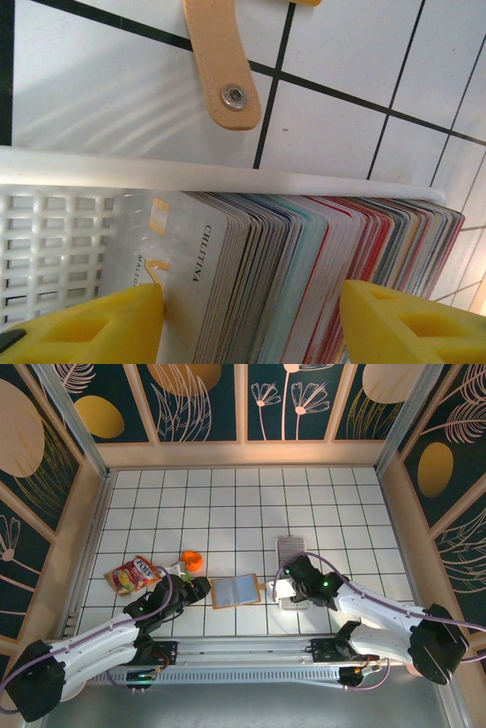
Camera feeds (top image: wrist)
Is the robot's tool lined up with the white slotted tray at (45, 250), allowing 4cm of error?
no
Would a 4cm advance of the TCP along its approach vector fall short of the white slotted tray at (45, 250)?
no
